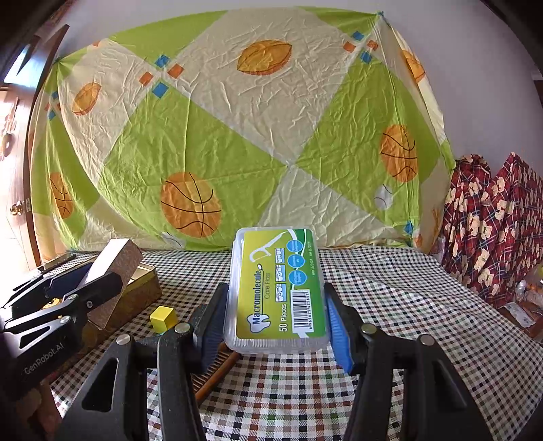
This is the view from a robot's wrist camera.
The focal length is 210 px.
Input: Tell me how far it is between the yellow cube near (163, 319) and the point at (246, 163).
Output: 14.2 in
Input: For this image, is the yellow cube near (163, 319) less than 6.8 in away from the camera? Answer yes or no.
Output: no
Input: the camera and the point at (298, 361) less than 4 in apart? Answer yes or no.
Output: no
Input: Estimate depth: the point at (246, 163).
Output: 17.7 in
Input: What is the depth value of the point at (170, 129)?
Output: 16.2 in
Input: What's the camera's distance to the point at (372, 264)?
Output: 16.5 in
Input: Estimate depth: the point at (341, 328).
Output: 3.1 in
